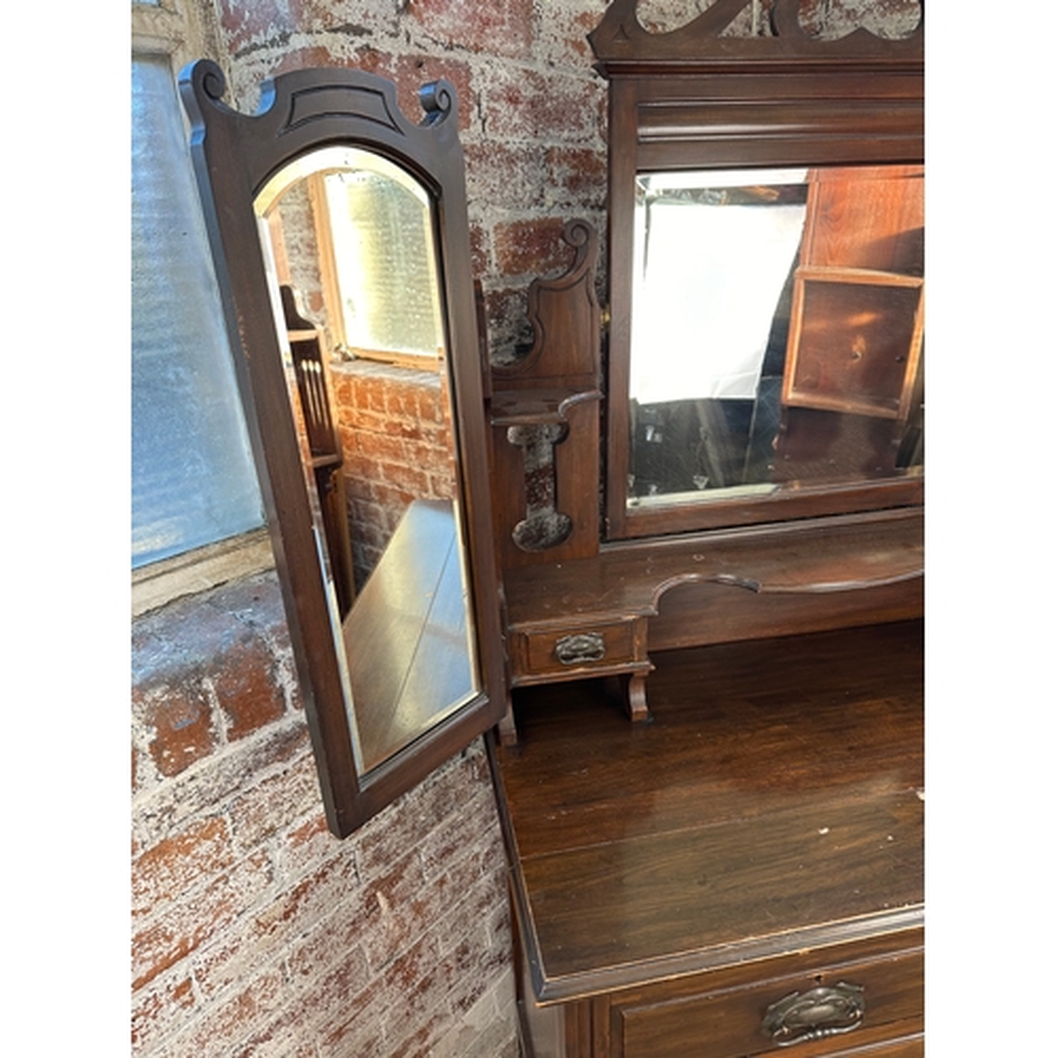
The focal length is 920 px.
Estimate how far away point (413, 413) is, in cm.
95.3
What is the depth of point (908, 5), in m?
1.26
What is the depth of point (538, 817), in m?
1.10
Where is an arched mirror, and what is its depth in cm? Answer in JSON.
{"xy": [360, 413], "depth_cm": 89.8}
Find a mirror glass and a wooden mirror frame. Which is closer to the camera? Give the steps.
Mirror glass: at (373, 434), depth ≈ 92.4 cm
Wooden mirror frame: at (269, 411), depth ≈ 79.0 cm
Compare the depths: 79.0 < 92.4
Closer: wooden mirror frame
